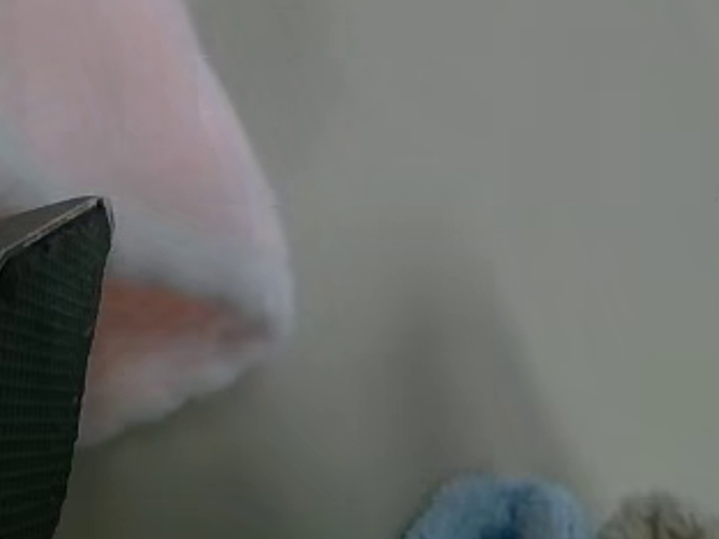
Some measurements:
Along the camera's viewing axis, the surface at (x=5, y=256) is 73 millimeters out.
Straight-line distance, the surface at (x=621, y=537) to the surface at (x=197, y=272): 64 millimeters.
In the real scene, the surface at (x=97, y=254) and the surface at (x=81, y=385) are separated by 13 millimeters, point to point.
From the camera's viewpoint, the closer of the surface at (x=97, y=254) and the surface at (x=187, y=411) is the surface at (x=97, y=254).
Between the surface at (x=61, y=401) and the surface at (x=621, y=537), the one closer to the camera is the surface at (x=61, y=401).
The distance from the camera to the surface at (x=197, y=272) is 112 millimeters.
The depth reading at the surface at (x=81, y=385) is 92 millimeters.
